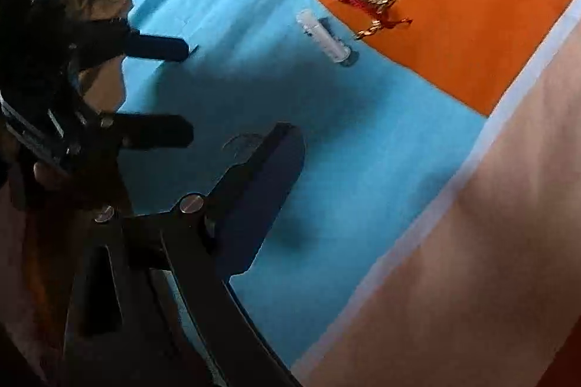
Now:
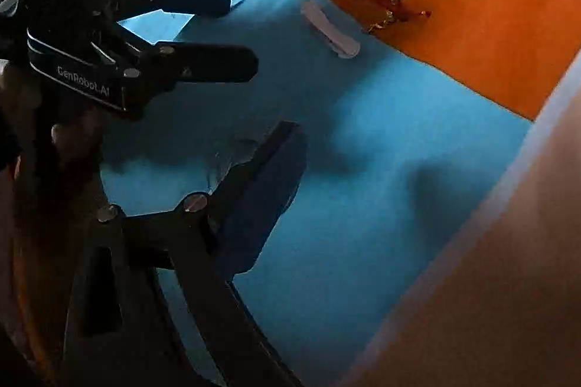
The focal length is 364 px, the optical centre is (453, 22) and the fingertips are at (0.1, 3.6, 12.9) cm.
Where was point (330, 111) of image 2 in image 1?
[323, 112]
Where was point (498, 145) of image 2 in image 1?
[458, 139]
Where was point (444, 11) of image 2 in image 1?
[423, 19]
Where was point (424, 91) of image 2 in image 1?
[402, 92]
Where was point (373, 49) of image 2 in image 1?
[361, 53]
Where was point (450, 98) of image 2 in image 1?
[422, 97]
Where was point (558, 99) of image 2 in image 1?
[510, 98]
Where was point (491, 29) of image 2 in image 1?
[461, 35]
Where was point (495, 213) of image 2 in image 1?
[451, 200]
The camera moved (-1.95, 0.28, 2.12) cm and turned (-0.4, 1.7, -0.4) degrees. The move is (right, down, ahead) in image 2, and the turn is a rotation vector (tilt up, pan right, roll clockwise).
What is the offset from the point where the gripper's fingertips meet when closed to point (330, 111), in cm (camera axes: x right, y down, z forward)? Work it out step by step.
Same point in image 1: (323, 112)
Lens distortion: too large to triangulate
Depth by eye ≈ 17.4 cm
Right of the camera ≈ -6.3 cm
Down from the camera ≈ 4.5 cm
Offset = (right, down, depth) - fingertips = (-6.3, 4.5, 17.4) - (0.1, 3.6, 12.9) = (-6.4, 0.9, 4.5) cm
Would the fingertips close on that exact spot? no
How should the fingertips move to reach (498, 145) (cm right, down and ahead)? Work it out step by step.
Same point in image 1: (458, 139)
Lens distortion: small
Corrected for the turn = (458, 139) rotated by (0.4, -1.7, 0.4) degrees = (446, 136)
Parallax in x = 446 - 498 = -52 px
Pixels from centre = 446 - 453 = -7 px
Depth = (focal length · move right - pixels from centre · move ahead) / parallax = (364 · (-1.95) - (-7) · 2.12) / (-52) = (-709.8 - (-14.84)) / (-52) = -694.96 / (-52) = 13.4 cm
Right of the camera ≈ 1.7 cm
Down from the camera ≈ 4.8 cm
Offset = (right, down, depth) - fingertips = (1.7, 4.8, 13.4) - (0.1, 3.6, 12.9) = (1.6, 1.2, 0.5) cm
Would the fingertips close on that exact spot? maybe
